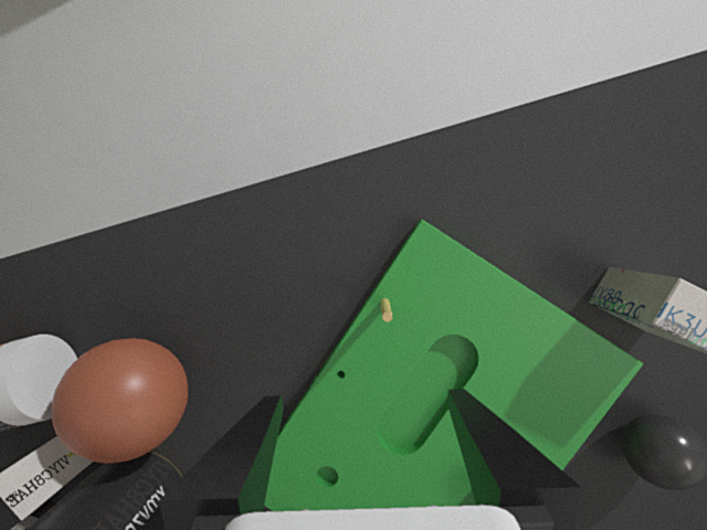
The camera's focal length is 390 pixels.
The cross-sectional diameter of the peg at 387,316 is 0.5 cm.
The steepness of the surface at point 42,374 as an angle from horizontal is 90 degrees.
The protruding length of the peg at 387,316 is 4.0 cm.
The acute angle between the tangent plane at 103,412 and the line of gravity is 68 degrees.
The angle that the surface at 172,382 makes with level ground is 84 degrees.
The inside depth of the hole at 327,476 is 0.7 cm.
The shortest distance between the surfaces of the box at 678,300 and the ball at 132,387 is 24.6 cm.
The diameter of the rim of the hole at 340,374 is 0.5 cm.
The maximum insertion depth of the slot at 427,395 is 0.9 cm.
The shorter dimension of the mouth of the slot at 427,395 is 3.1 cm.
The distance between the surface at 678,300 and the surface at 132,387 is 27.0 cm.
